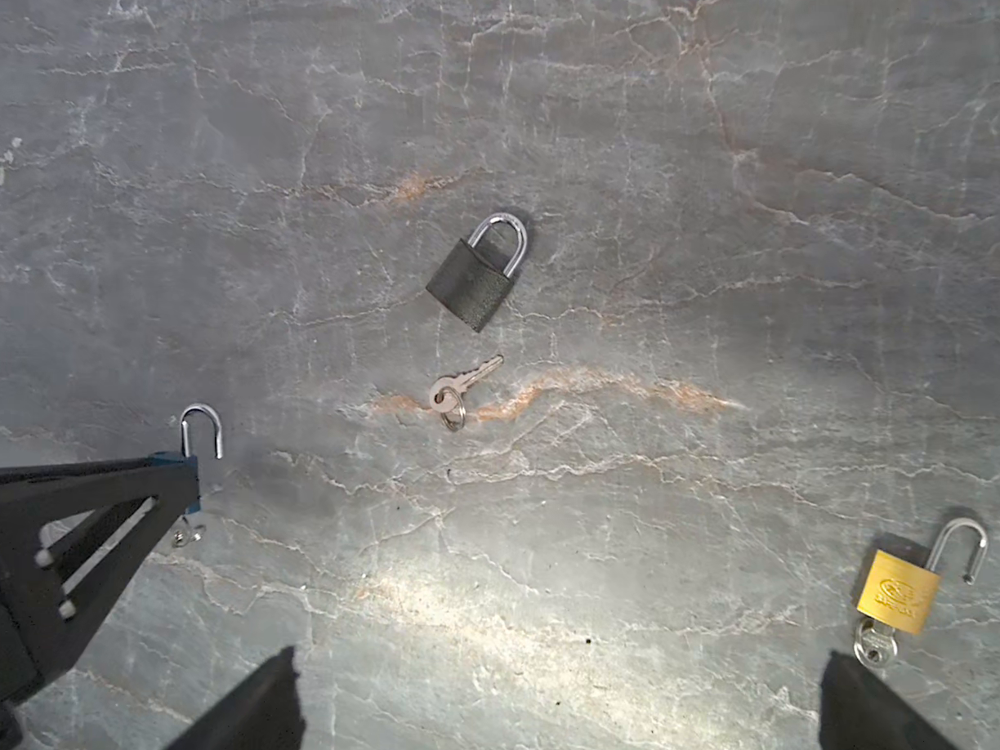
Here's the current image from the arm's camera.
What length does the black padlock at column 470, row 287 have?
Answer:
52 millimeters
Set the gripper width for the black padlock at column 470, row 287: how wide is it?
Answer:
32 millimeters
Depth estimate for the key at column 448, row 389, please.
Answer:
261 millimeters
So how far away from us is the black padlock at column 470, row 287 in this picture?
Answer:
252 millimeters
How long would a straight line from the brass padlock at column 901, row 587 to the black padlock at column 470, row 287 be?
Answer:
212 millimeters
